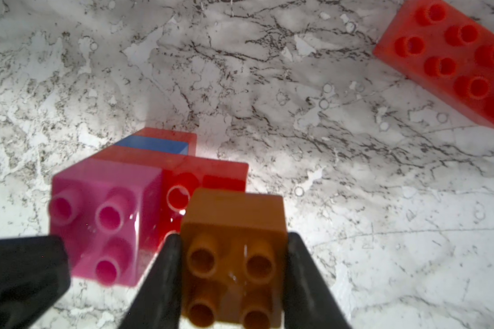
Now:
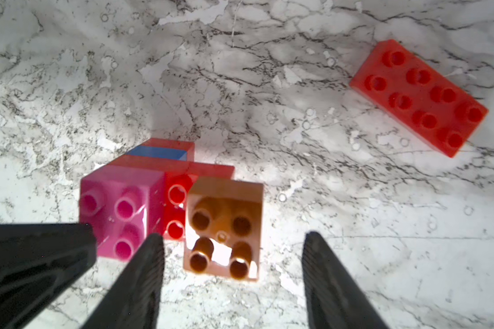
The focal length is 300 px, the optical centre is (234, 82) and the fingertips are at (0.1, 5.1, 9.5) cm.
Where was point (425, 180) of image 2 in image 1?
[468, 161]
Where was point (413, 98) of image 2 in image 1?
[456, 61]
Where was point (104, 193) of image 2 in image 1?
[82, 195]
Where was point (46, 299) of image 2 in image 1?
out of view
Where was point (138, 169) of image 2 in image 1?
[121, 163]
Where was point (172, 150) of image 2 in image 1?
[166, 141]
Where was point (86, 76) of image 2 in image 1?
[62, 62]
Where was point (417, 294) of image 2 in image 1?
[463, 297]
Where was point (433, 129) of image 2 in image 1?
[483, 97]
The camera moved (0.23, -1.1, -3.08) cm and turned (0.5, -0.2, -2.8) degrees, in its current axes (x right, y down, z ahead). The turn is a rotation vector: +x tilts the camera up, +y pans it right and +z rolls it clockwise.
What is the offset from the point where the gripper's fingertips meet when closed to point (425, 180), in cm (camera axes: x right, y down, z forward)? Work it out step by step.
In image 1: (468, 161)
Lens distortion: small
With the camera's turn undone = (468, 161) rotated by (-0.5, 0.2, 2.8) degrees = (466, 175)
Shift in x = 466 - 425 = 41 px
Pixels from centre = 466 - 234 = 232 px
Depth = (focal length * move right - pixels from centre * move ahead) / shift = (300 * 0.23 - 232 * (-3.08)) / 41 = (69 - (-714.56)) / 41 = 783.56 / 41 = 19.1 cm
Right of the camera: about 12.2 cm
Down from the camera: about 5.8 cm
Offset = (right, down, depth) - fingertips = (12.2, 5.8, 19.1) - (0.1, 5.1, 9.5) = (12.1, 0.7, 9.6) cm
If I closed now, would that point be between the fingertips? no
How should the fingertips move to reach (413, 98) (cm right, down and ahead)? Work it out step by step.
In image 1: (456, 61)
Lens distortion: small
With the camera's turn undone = (456, 61) rotated by (-0.5, 0.2, 2.8) degrees = (458, 74)
Shift in x = 458 - 413 = 45 px
Pixels from centre = 458 - 234 = 224 px
Depth = (focal length * move right - pixels from centre * move ahead) / shift = (300 * 0.23 - 224 * (-3.08)) / 45 = (69 - (-689.92)) / 45 = 758.92 / 45 = 16.9 cm
Right of the camera = (x - centre x) * depth / focal length = (413 - 234) * 16.9 / 300 = 10.1 cm
Down from the camera = (y - centre y) * depth / focal length = (98 - 82) * 16.9 / 300 = 0.9 cm
Offset = (right, down, depth) - fingertips = (10.1, 0.9, 16.9) - (0.1, 5.1, 9.5) = (10.0, -4.2, 7.4) cm
If I closed now, would that point be between the fingertips? no
